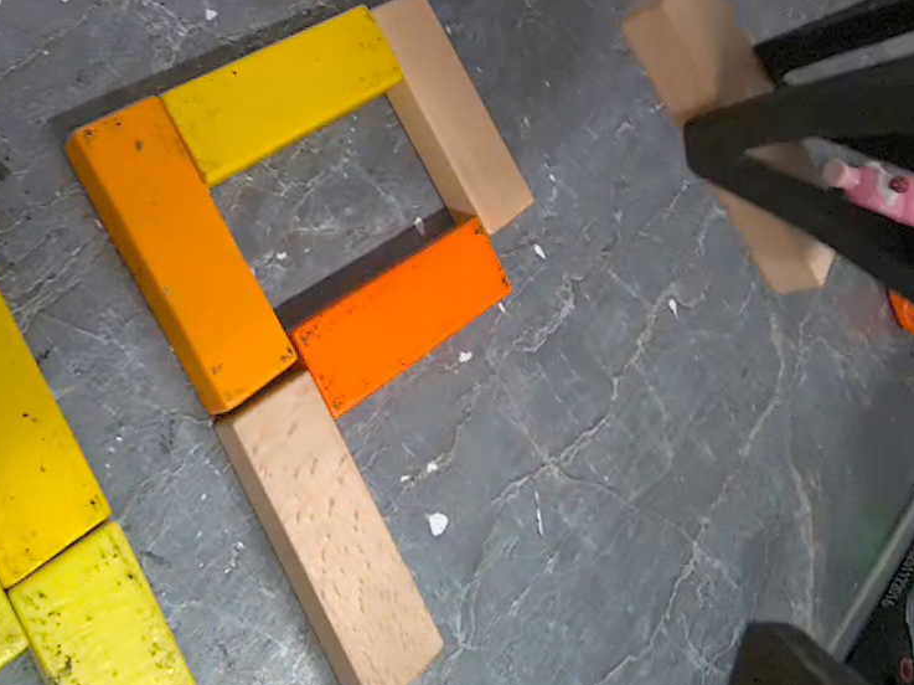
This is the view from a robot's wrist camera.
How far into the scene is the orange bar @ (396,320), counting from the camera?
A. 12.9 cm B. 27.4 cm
B. 27.4 cm
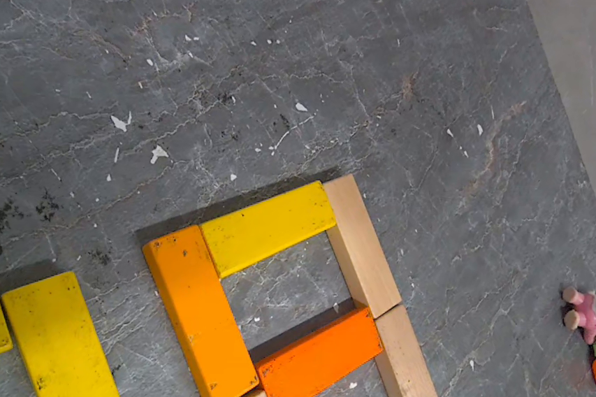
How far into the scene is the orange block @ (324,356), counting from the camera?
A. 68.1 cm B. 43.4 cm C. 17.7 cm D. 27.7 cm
D. 27.7 cm
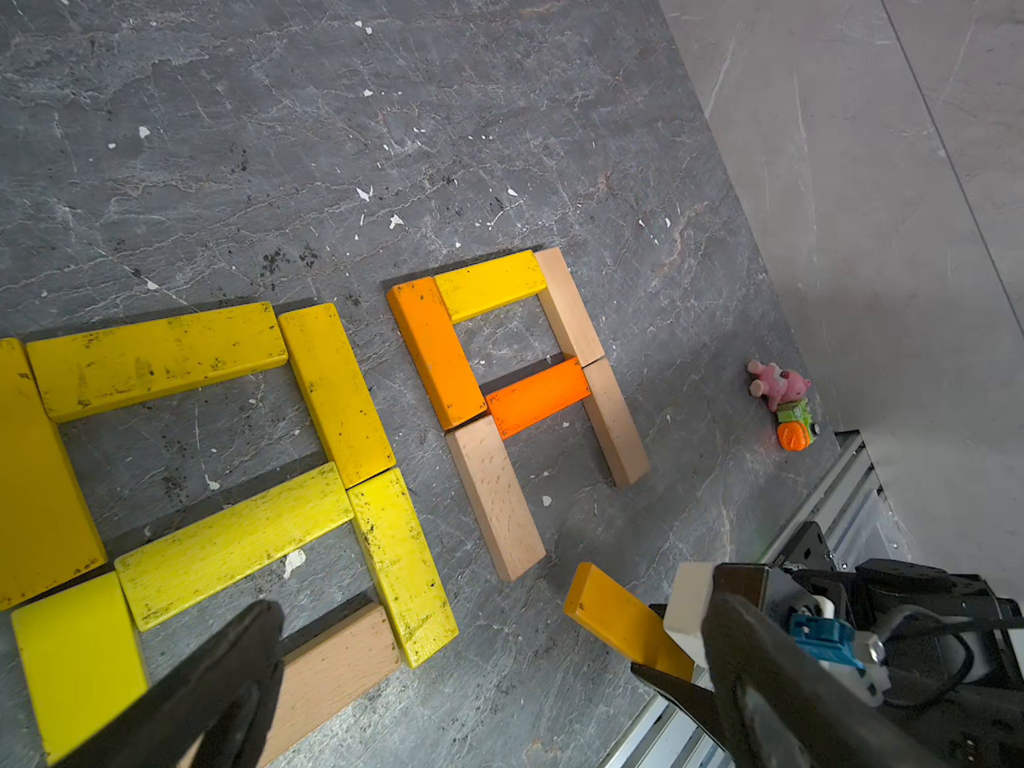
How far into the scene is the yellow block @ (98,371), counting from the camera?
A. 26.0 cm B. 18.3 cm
B. 18.3 cm
